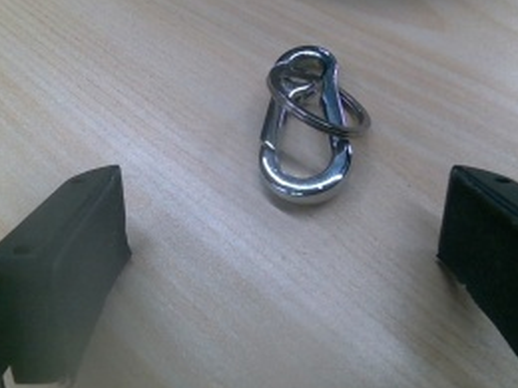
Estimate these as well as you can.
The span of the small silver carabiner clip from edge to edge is 0.027 m.
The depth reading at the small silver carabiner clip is 0.128 m.
